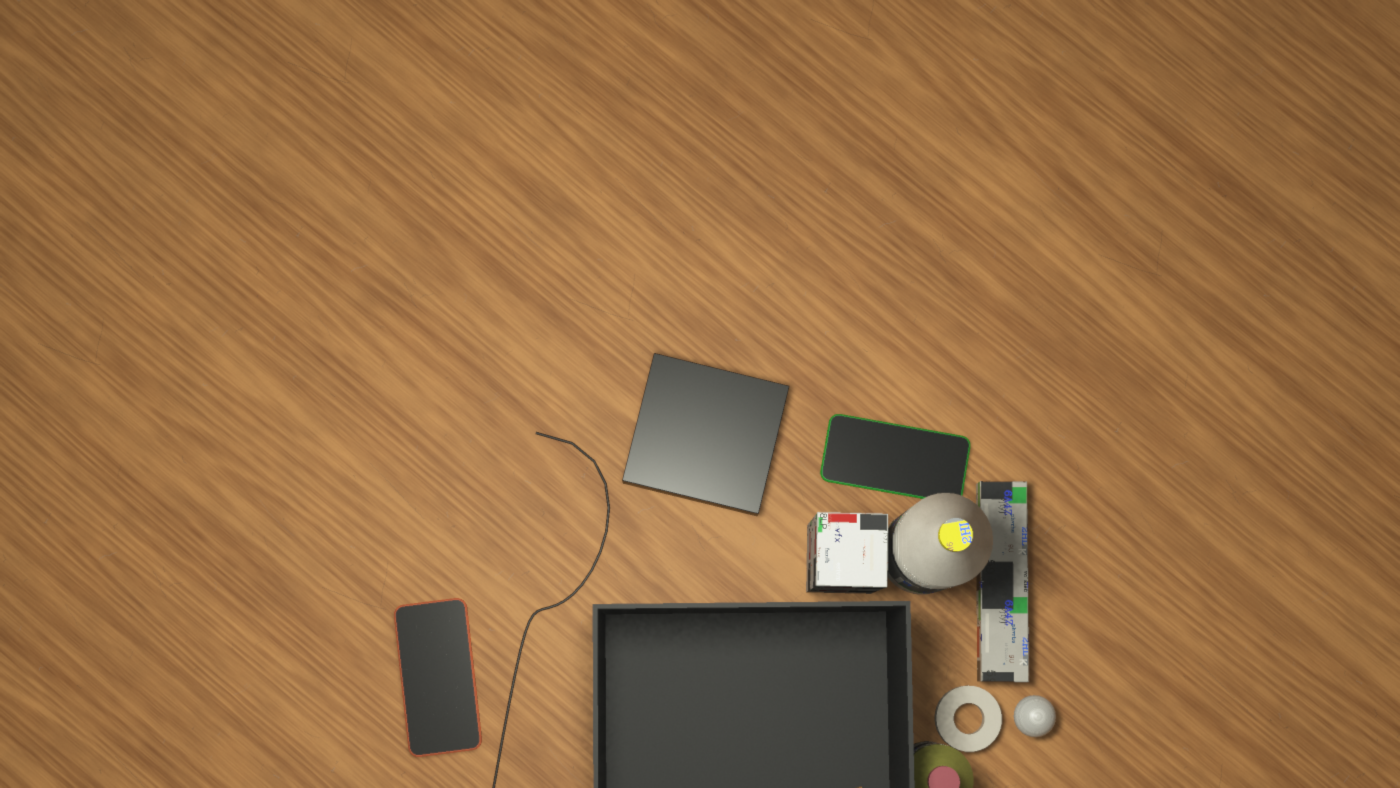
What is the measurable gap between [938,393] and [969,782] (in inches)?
16.35

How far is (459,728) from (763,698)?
31.5 cm

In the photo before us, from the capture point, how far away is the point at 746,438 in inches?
92.32

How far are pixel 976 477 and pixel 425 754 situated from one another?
0.64 metres

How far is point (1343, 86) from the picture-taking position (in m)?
2.44

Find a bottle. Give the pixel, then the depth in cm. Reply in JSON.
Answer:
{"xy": [938, 544], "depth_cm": 208.5}

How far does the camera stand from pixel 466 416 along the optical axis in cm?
238.7

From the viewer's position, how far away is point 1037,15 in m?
2.44

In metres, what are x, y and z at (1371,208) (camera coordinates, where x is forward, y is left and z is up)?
(2.419, -0.714, 0.197)

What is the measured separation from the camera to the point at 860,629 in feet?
7.74

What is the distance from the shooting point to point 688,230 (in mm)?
2412

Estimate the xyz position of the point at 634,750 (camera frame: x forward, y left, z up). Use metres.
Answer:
(2.343, 0.067, -0.367)

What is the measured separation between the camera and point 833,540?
2181mm

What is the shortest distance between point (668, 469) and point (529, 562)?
177 millimetres

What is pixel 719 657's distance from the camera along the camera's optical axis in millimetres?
2355
